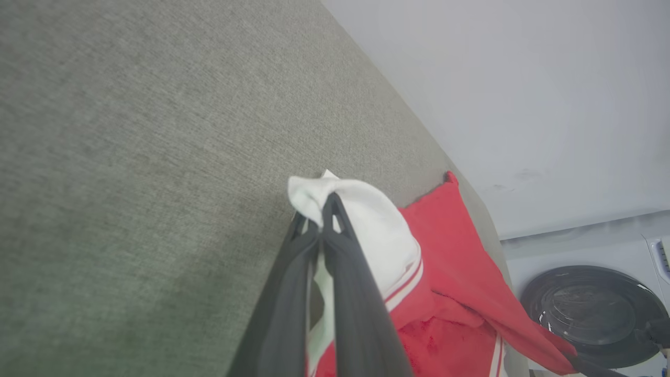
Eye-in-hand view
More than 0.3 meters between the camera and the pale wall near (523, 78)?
Yep
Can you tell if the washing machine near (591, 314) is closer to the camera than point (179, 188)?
Nope
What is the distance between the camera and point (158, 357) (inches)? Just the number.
3.7
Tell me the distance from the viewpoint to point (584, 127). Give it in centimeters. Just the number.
66.2
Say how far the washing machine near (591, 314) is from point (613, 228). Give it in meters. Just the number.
0.399
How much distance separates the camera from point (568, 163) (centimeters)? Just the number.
78.0
